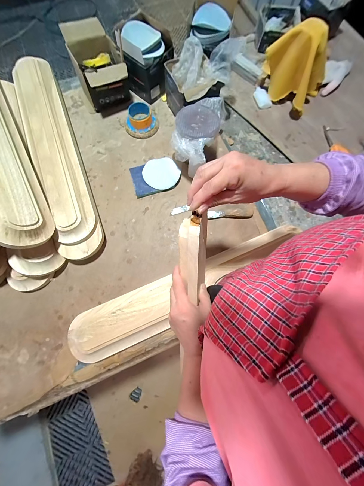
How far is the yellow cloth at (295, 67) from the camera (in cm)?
58.2
